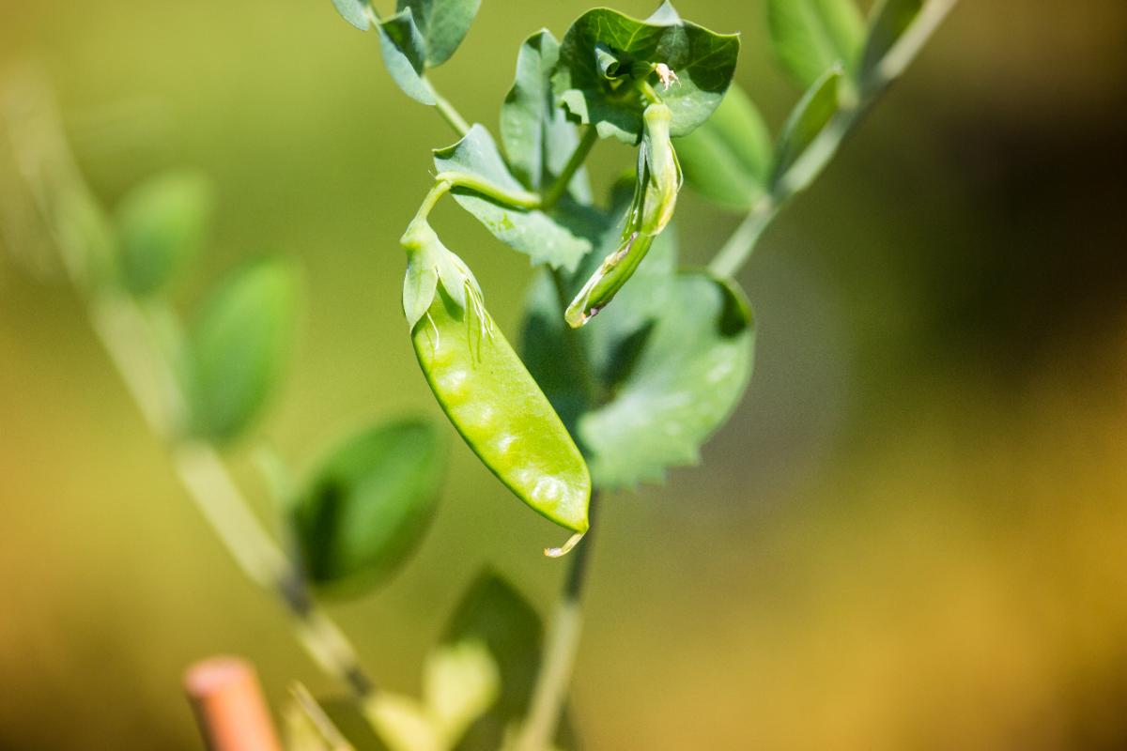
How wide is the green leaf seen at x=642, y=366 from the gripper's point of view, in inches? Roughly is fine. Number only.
2

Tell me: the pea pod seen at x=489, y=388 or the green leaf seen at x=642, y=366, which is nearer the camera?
pea pod

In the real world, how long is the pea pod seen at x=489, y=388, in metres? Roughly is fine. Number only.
0.06

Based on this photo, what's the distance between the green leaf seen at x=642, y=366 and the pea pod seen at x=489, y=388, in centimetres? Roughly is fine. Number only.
7

